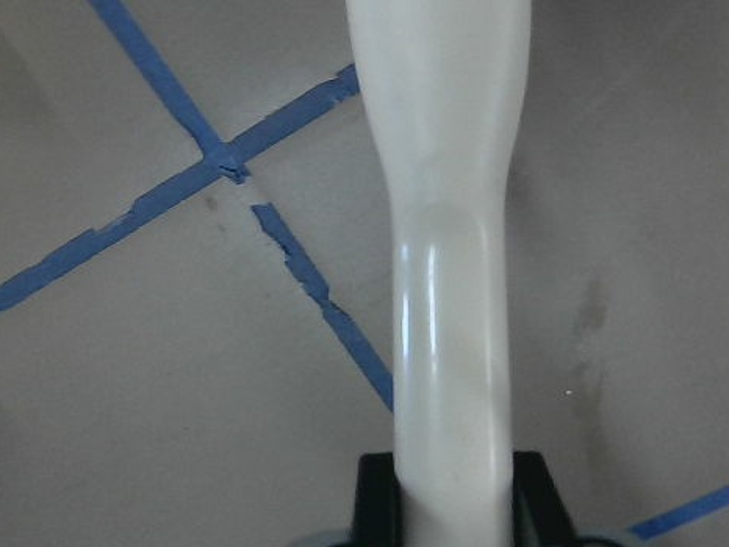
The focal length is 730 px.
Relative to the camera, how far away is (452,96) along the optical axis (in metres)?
0.138

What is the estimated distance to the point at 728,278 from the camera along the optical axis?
0.892ft

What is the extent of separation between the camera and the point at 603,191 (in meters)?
0.265

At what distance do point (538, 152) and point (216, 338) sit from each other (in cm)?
14.9

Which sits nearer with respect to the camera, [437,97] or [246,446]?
[437,97]

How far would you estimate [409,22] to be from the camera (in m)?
0.137

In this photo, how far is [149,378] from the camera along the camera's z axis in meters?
0.315

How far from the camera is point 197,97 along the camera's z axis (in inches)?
10.54

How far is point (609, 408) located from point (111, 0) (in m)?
0.247

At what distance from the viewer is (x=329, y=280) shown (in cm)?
28.9

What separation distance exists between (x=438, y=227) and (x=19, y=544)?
1.020ft

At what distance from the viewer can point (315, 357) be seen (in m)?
0.303

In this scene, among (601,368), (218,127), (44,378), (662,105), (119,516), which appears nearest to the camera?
(662,105)

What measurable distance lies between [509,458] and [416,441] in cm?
1.9

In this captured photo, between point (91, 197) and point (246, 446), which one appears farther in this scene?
point (246, 446)

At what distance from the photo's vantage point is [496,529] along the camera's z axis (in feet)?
0.462

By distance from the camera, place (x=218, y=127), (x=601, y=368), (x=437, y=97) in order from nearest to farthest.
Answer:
(x=437, y=97)
(x=218, y=127)
(x=601, y=368)

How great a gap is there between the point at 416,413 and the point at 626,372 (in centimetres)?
17.7

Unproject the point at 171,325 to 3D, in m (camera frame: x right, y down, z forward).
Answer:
(-0.079, 0.021, 0.304)

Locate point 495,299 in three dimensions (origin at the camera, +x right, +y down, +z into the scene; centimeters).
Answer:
(2.6, 0.5, 14.2)

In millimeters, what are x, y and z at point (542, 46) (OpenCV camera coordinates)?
(62, -79, 248)

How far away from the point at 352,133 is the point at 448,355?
5.70 inches

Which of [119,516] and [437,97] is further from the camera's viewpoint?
[119,516]
